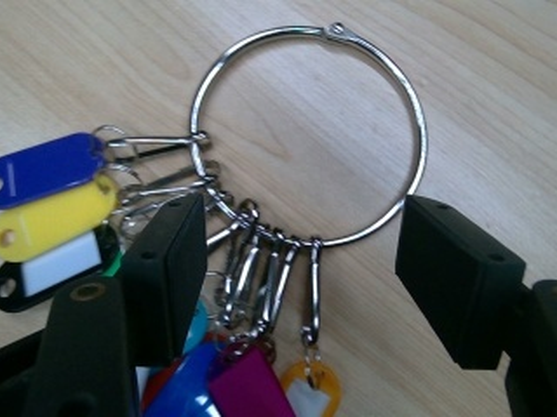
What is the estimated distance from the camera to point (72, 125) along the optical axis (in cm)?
14.2

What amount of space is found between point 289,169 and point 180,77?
56mm

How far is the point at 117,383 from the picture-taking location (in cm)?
4.8

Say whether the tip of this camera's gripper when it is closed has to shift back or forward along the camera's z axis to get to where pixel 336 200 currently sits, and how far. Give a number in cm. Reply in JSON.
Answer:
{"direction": "forward", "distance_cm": 3.1}

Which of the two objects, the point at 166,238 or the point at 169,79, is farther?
the point at 169,79

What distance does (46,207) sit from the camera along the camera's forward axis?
0.132 m

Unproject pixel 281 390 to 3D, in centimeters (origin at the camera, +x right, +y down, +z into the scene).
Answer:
(0.1, 6.0, 12.4)

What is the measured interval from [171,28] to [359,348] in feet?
0.464

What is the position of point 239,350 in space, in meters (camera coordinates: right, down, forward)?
(-0.013, 0.049, 0.129)

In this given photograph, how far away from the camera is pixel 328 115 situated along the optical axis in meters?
0.146

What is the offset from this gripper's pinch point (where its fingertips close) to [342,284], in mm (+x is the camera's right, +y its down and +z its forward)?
(17, 21, 27)

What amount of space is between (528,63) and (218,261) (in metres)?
0.145

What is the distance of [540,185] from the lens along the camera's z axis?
14.7cm

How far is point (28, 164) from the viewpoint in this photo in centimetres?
13.5

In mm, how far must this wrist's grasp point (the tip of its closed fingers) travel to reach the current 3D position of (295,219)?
29

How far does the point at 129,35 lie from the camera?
0.479 ft

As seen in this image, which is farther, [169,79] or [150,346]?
[169,79]

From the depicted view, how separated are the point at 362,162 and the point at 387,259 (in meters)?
0.038

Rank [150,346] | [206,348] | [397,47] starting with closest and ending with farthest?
[150,346] < [206,348] < [397,47]

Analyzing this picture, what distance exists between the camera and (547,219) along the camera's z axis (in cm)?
14.6

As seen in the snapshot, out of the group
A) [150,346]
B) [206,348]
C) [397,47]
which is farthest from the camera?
[397,47]

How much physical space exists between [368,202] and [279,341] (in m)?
0.061

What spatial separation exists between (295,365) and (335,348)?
16mm

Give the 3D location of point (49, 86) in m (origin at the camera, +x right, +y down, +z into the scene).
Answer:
(-0.088, -0.047, 0.143)

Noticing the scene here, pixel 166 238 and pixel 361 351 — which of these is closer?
pixel 166 238

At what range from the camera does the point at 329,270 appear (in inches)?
5.53

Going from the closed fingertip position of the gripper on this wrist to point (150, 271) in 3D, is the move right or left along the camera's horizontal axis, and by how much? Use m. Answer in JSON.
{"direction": "left", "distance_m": 0.030}
